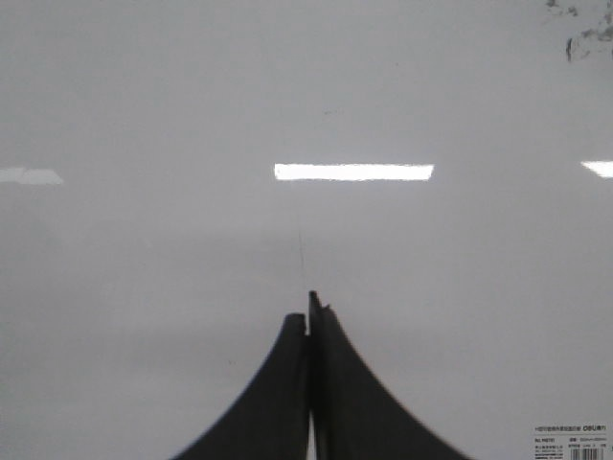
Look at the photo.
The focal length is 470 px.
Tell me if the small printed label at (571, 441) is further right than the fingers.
Yes

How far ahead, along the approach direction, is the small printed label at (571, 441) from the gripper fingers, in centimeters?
12

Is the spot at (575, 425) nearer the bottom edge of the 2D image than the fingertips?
Yes

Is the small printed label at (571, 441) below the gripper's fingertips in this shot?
Yes

